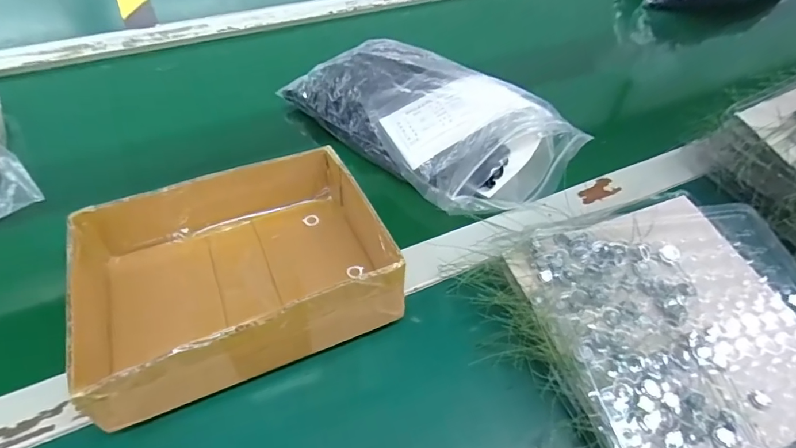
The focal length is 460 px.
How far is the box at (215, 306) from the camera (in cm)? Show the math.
Edge pixels: (66, 376), (397, 245)
Real size ≈ 26.1 cm
Apparent size = √((397 − 66)² + (376 − 245)²) = 356 px
Distance = focal length × real size / apparent size = 460 × 26.1 / 356 = 33.7 cm
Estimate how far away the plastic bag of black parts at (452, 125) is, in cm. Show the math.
Edge pixels: (345, 52), (553, 192)
Real size ≈ 25.7 cm
Apparent size = √((553 − 345)² + (192 − 52)²) = 251 px
Distance = focal length × real size / apparent size = 460 × 25.7 / 251 = 47.1 cm
